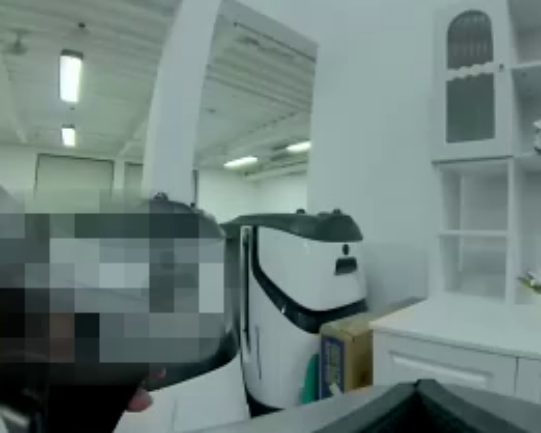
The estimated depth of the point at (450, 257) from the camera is 41 inches.
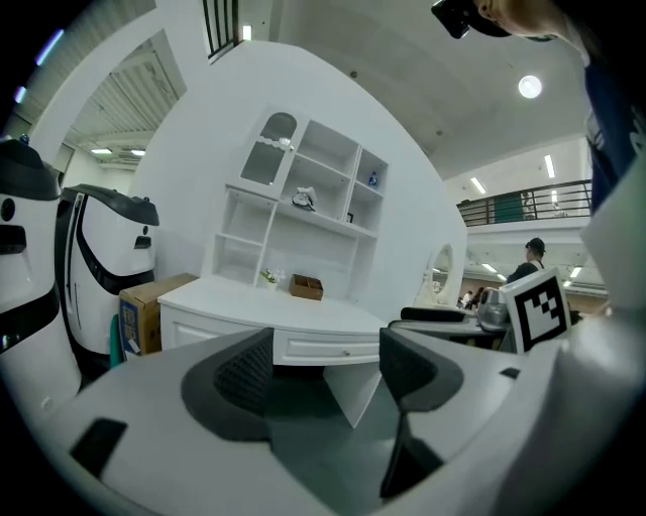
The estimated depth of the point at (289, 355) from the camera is 19 inches.
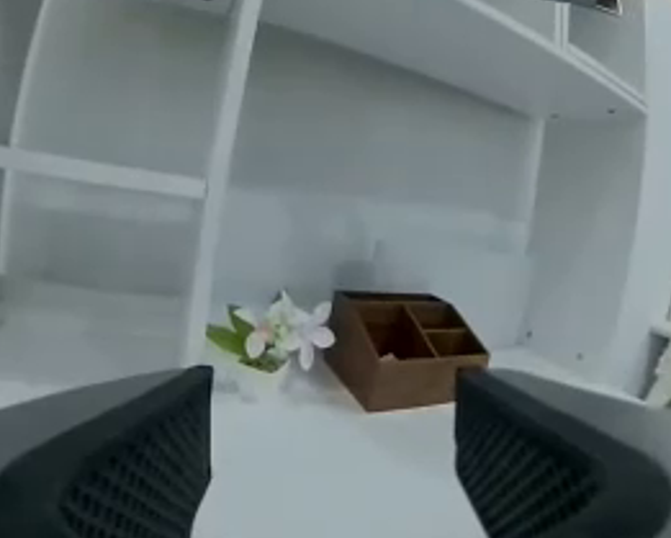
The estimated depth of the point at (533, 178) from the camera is 32 inches.
